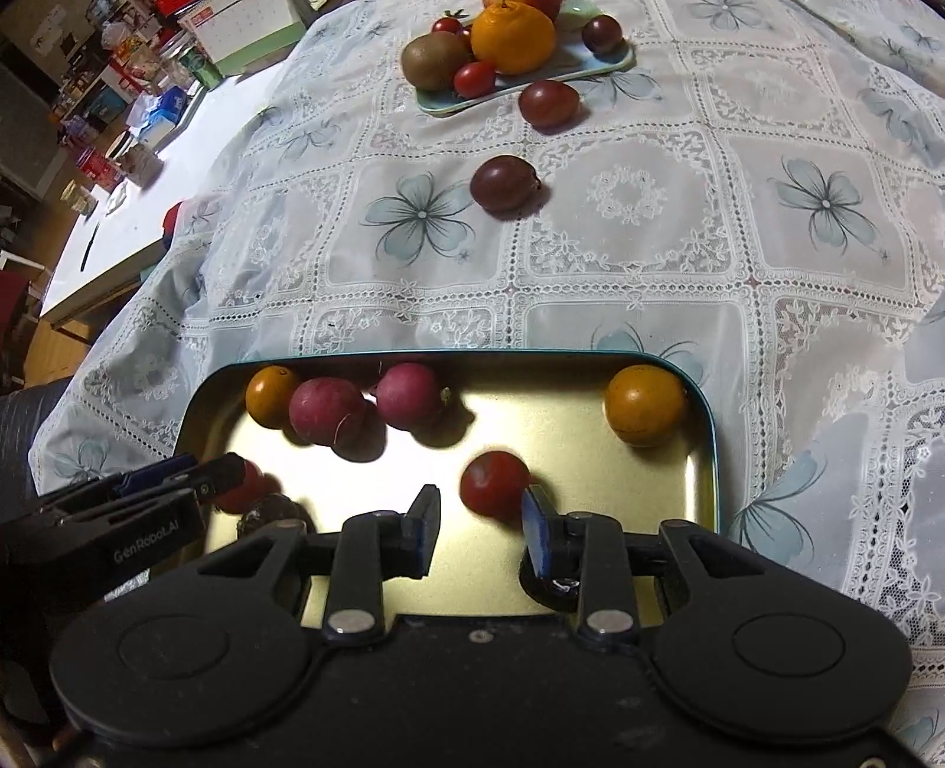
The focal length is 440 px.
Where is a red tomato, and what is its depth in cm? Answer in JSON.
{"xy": [494, 481], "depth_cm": 17.1}
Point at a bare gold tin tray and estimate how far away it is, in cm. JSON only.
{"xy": [530, 403], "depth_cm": 22.4}
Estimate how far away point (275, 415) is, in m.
0.23
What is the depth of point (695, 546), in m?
0.08
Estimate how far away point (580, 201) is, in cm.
24.2
